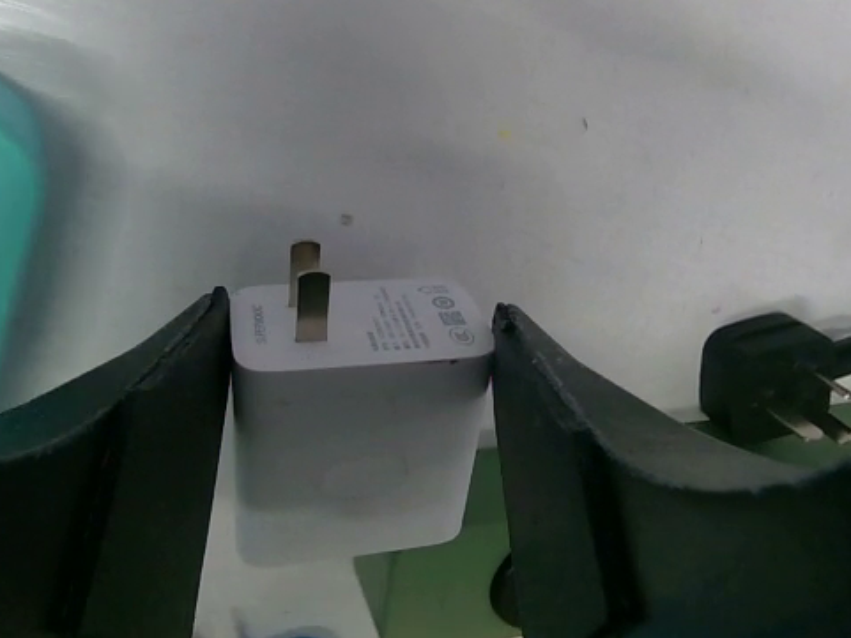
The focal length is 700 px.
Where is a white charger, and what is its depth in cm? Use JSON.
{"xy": [360, 417], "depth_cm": 13.7}
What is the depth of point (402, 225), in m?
0.169
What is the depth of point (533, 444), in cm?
10.1
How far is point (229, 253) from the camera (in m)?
0.158
